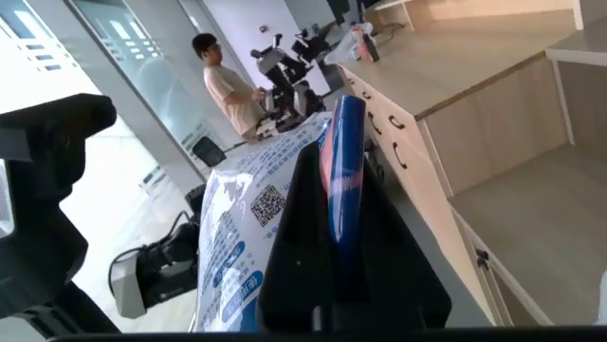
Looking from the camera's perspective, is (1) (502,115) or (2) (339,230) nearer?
(2) (339,230)

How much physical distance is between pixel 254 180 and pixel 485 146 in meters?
0.81

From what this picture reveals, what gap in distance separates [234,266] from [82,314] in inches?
11.49

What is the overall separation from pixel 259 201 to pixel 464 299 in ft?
4.86

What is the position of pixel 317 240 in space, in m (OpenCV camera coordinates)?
(0.004, 0.019, 0.080)

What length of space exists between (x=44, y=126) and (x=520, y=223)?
2.685 feet

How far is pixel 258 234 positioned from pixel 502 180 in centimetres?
88.0

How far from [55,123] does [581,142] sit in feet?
3.26

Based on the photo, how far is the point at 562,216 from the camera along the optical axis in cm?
64.1

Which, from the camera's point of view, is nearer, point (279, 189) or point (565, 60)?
point (279, 189)

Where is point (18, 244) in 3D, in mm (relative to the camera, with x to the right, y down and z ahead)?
(-229, 64, 251)

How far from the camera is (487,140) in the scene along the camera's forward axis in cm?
76.8

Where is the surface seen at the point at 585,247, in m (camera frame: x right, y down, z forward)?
(0.519, 0.149, 0.566)

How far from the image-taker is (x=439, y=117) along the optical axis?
74.6cm

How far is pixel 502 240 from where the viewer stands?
66.7 centimetres

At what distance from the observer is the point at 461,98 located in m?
0.73

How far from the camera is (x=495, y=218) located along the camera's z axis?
0.73 metres

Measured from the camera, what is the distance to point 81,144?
246 mm

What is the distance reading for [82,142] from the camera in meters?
0.25

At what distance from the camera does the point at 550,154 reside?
2.547 ft

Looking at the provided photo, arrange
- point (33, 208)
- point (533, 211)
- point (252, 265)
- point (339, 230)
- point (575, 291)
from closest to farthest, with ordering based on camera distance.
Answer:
point (339, 230), point (252, 265), point (33, 208), point (575, 291), point (533, 211)

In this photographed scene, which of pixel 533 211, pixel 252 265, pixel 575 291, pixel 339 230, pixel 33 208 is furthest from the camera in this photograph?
pixel 533 211

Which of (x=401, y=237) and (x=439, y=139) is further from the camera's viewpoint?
(x=439, y=139)
